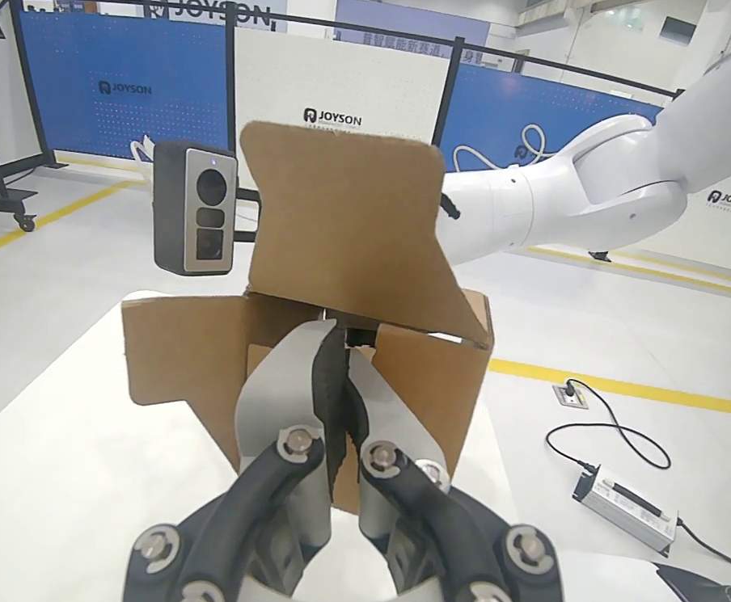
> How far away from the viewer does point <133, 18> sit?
2.56 m
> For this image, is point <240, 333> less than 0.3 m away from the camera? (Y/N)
Y
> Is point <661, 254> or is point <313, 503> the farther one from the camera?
point <661, 254>
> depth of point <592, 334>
2.10 m
